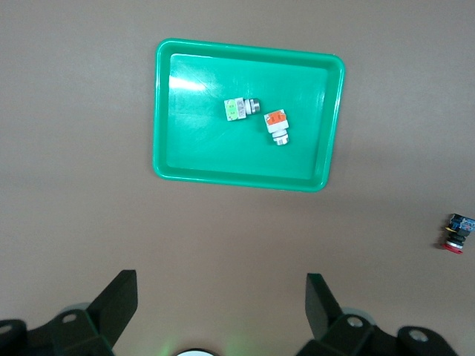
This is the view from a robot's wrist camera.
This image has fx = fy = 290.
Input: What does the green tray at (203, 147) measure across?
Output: 13.2 in
